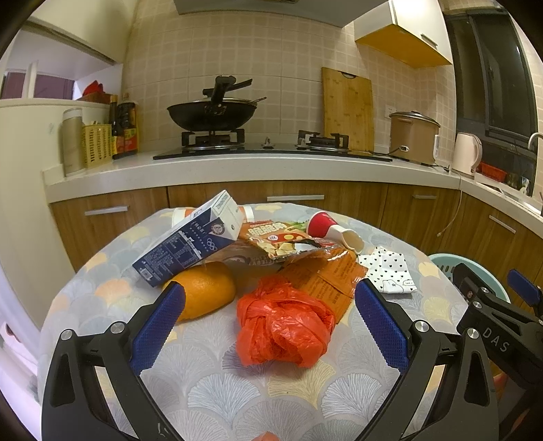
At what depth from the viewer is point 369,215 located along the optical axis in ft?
1.881

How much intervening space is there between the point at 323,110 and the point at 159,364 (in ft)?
3.606

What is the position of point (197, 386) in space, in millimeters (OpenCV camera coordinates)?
(-59, 131, 121)

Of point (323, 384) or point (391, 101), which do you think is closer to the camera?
point (323, 384)

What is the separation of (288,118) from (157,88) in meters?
0.666

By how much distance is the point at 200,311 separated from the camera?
0.184 m

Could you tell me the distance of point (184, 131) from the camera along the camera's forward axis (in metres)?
0.864

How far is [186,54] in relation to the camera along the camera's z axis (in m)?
0.711

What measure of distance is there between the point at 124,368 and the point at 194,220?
0.144 m

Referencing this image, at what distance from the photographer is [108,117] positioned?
56.7 centimetres

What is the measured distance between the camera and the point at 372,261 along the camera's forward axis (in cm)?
24.7

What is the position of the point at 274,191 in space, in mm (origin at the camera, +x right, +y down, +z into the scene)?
(6, -67, 482)

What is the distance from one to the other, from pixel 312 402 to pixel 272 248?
0.440 feet

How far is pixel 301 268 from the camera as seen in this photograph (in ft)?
0.722

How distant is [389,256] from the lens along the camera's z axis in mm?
247

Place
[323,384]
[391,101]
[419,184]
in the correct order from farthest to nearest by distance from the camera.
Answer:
1. [391,101]
2. [419,184]
3. [323,384]

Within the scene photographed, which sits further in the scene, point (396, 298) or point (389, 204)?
point (389, 204)

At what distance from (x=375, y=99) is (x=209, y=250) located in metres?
1.262

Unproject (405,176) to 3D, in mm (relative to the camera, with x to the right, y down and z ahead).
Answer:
(402, -134, 533)

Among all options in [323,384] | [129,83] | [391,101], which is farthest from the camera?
[391,101]

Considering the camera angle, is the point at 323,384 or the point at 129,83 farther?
the point at 129,83

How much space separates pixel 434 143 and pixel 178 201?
41.08 inches

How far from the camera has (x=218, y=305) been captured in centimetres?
19.6
